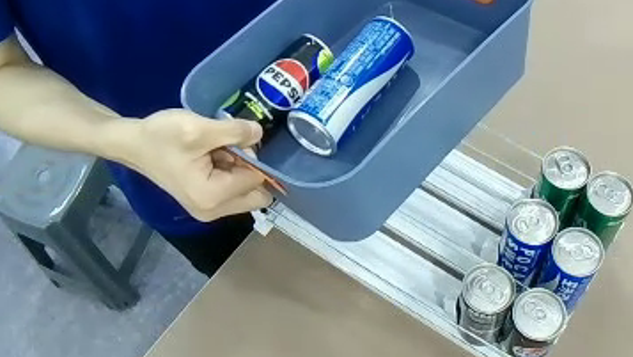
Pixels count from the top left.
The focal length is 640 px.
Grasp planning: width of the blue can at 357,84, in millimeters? 44 mm
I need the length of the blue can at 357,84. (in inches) 5.5 in
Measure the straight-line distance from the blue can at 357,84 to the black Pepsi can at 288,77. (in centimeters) 6.2 cm
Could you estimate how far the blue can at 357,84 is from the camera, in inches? 20.8 in
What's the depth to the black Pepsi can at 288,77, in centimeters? 53.9 cm
